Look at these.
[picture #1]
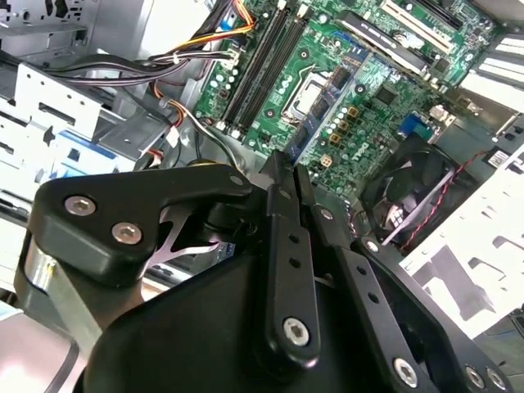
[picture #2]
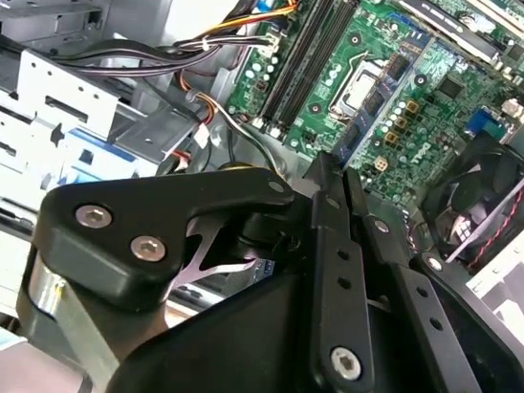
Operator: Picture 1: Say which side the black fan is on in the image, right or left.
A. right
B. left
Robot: A. right
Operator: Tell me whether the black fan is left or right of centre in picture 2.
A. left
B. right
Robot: B. right
